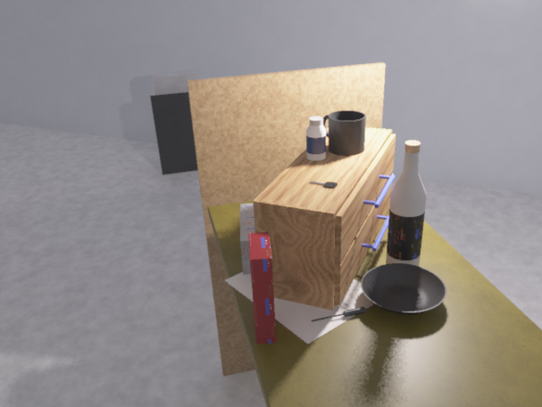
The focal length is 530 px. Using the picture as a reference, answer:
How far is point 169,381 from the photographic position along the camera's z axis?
188.3cm

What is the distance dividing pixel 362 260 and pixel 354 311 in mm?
189

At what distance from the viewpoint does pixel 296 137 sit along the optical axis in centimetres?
156.3

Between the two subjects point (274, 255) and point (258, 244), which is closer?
point (258, 244)

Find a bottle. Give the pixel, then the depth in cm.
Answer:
(406,211), 110.2 cm

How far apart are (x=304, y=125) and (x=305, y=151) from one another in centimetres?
30.2

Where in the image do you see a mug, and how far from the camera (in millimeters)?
(346,132), 1206 millimeters

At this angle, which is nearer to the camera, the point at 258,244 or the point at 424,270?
the point at 258,244

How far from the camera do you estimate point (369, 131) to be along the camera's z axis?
1.379m

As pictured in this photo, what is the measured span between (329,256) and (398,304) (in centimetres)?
19.1

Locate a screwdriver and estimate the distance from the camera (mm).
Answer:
[346, 313], 1045 mm

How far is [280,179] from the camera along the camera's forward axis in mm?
1124

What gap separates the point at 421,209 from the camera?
43.60 inches

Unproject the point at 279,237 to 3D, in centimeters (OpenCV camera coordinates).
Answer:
(1.8, 6.8, 104.7)

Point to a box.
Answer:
(262, 287)

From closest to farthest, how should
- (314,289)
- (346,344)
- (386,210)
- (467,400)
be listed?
1. (467,400)
2. (346,344)
3. (314,289)
4. (386,210)

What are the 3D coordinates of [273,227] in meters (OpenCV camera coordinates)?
(0.005, 0.047, 1.042)

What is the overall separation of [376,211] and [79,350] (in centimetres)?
138.6

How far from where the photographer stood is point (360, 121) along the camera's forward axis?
1.203 meters

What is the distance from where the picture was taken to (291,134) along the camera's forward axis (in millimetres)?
1556

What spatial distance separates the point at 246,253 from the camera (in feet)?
3.876
